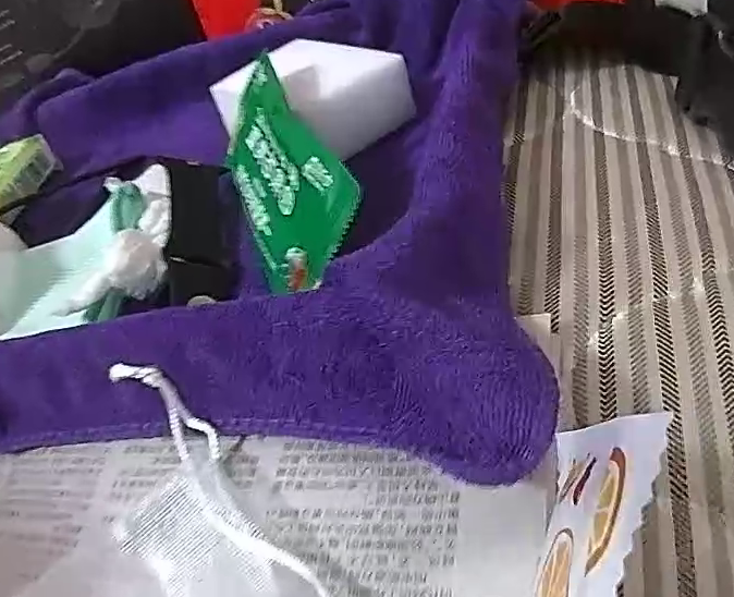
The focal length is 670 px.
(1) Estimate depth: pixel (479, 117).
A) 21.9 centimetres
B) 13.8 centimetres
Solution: A
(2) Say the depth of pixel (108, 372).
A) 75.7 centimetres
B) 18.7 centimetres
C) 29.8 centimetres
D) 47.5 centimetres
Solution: B
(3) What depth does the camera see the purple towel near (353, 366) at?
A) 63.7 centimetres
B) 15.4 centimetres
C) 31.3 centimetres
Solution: B
